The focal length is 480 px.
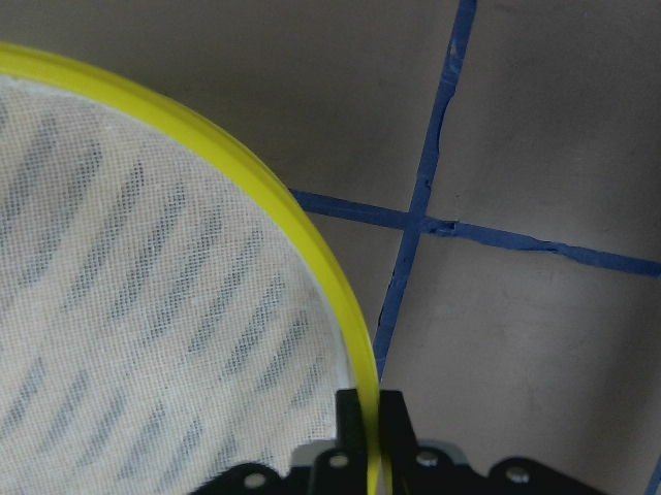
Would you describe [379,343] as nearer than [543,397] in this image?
Yes

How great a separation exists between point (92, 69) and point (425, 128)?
170mm

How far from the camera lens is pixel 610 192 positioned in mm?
282

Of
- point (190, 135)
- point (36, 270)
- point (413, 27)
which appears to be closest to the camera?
point (190, 135)

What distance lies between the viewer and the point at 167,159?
0.15 meters

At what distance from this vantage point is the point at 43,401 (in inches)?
6.57

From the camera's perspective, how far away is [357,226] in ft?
0.85

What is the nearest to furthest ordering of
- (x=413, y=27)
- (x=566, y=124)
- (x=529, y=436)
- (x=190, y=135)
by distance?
(x=190, y=135) < (x=413, y=27) < (x=566, y=124) < (x=529, y=436)

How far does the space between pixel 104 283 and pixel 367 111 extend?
15.0 cm

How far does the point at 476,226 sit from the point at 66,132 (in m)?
0.21

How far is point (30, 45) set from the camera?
8.27 inches

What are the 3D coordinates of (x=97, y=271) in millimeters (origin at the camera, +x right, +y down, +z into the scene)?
(-78, 8, 160)

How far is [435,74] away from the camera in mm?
246

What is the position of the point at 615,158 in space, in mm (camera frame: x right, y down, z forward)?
(164, -53, 277)

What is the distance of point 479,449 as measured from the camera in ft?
1.02

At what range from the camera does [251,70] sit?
23.0 cm

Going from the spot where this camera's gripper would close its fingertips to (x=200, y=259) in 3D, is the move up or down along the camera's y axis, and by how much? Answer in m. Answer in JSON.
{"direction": "up", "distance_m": 0.054}

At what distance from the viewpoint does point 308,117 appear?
240mm

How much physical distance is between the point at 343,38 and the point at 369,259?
114mm

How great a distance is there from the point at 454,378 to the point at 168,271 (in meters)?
0.20

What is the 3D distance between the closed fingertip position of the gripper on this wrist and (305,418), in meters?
0.03

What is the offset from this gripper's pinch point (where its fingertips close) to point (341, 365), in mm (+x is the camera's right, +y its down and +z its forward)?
(-9, -17, 5)

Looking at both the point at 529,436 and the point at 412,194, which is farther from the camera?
the point at 529,436

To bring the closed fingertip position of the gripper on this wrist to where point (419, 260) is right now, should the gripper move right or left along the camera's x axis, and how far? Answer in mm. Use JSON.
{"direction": "right", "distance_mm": 37}

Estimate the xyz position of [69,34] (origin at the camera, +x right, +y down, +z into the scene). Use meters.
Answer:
(-0.116, -0.095, 0.212)

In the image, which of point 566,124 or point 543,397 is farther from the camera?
point 543,397

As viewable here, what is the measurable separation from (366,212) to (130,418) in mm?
148
